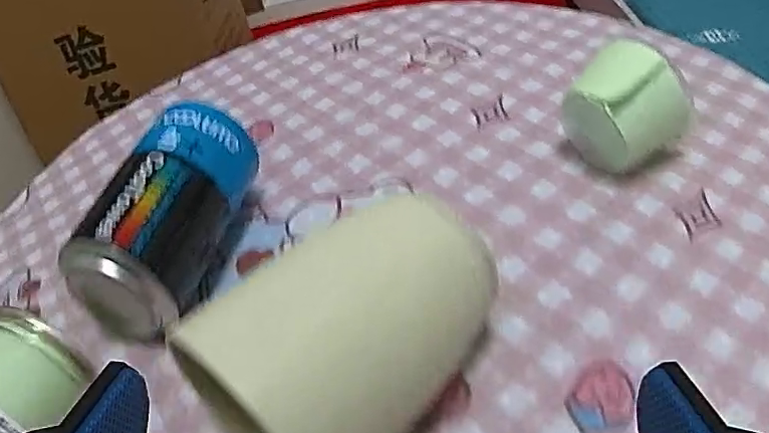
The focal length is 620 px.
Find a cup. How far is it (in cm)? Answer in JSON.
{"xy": [327, 355], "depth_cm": 17.5}
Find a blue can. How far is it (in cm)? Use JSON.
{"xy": [138, 259], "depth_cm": 24.3}
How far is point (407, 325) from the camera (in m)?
0.192
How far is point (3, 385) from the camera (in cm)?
18.4
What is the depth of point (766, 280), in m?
0.237
